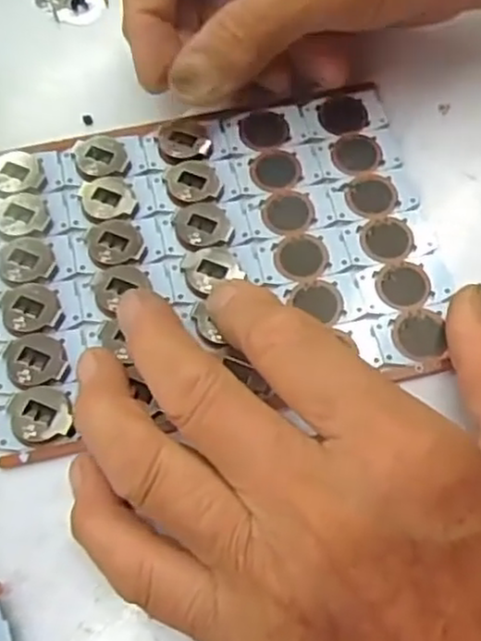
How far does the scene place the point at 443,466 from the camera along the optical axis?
5.88 inches

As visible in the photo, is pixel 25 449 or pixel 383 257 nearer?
pixel 25 449

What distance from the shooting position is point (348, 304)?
0.759ft

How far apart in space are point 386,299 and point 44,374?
11.1cm

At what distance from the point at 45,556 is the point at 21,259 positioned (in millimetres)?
95

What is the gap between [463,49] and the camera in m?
0.279

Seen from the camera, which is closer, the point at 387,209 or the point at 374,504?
the point at 374,504

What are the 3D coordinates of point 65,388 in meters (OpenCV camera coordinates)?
(-0.054, 0.021, 0.220)

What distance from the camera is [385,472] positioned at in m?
0.150

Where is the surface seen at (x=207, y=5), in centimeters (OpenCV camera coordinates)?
(-1.2, -11.6, 26.0)

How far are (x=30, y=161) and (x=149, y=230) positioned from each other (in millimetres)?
52

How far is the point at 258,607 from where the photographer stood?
16.0 centimetres

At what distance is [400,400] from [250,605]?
5.8 centimetres

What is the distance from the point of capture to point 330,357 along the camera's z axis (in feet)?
0.566

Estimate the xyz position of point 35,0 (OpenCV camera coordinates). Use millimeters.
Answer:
(-85, -133, 295)

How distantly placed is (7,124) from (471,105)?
0.176 meters

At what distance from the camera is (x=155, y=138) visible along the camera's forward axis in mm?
257

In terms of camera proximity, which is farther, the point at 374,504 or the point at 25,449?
the point at 25,449

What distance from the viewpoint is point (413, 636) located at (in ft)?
0.496

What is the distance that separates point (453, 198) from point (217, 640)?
164 mm

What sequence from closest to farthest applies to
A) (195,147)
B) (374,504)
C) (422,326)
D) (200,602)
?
(374,504), (200,602), (422,326), (195,147)

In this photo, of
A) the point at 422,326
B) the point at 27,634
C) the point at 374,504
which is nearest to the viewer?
the point at 374,504

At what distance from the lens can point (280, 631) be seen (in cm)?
15.9
